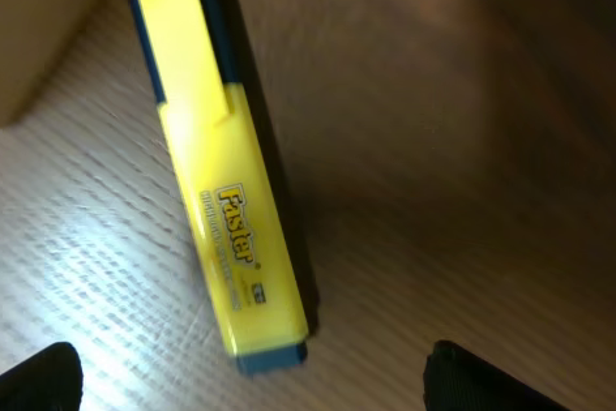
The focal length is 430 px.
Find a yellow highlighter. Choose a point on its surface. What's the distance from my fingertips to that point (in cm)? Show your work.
Where the fingertips would meet: pixel (248, 376), depth: about 9.5 cm
Yellow highlighter: pixel (179, 15), depth: about 11.2 cm
Forward = object depth - fingertip depth = 11.2 - 9.5 = 1.7 cm
Right of the fingertips: about -1.8 cm
Down from the fingertips: about -9.0 cm
Straight-line distance = sqrt(forward^2 + right^2 + down^2) = sqrt(1.7^2 + (-1.8)^2 + (-9.0)^2) = 9.3 cm
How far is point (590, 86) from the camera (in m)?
0.121
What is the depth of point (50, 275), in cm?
14.0
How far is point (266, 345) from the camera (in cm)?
12.3
